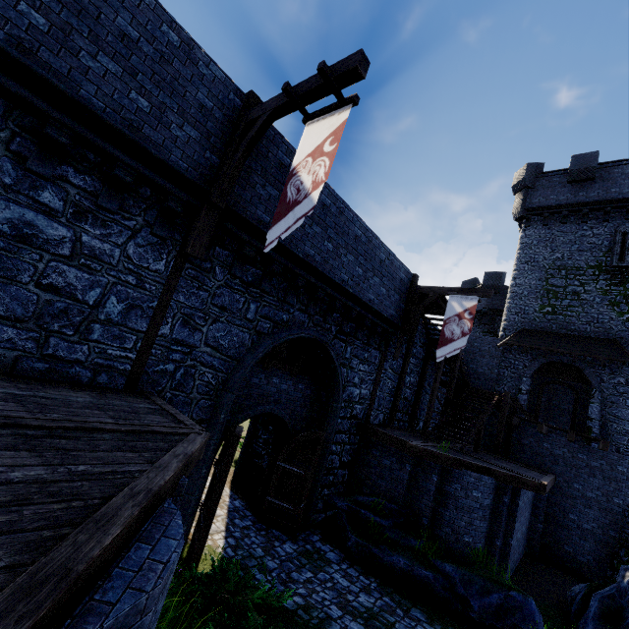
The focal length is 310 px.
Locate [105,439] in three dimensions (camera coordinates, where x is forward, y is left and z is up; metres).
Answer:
(3.78, 2.51, -1.51)

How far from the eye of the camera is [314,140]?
19.0 feet

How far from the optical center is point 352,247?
10.8 meters

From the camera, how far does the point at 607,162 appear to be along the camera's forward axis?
19688 millimetres

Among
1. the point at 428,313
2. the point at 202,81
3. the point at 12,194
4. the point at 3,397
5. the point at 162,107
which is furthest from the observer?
the point at 428,313

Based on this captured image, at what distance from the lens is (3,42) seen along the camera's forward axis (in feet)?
14.2

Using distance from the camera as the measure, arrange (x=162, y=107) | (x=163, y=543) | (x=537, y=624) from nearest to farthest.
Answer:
(x=163, y=543) < (x=162, y=107) < (x=537, y=624)

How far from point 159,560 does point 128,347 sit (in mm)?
4792

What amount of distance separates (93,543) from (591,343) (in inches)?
896

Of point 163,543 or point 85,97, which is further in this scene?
point 85,97

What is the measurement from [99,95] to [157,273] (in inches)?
123

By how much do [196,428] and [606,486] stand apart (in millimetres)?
20419

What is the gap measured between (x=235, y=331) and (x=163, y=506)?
17.1 ft

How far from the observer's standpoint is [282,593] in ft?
15.9

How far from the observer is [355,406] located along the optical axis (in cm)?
1289

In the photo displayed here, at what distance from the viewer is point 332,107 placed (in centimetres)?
562

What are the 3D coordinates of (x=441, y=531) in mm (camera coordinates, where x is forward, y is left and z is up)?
(11195, -4531, -7714)

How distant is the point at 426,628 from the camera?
752 cm

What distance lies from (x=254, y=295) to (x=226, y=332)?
1.27 metres

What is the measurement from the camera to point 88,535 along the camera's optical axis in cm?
211

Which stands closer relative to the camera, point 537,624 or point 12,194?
point 12,194

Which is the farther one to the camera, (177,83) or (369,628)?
(369,628)

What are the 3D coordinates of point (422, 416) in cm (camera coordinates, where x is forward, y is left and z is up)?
(1814, -621, -587)
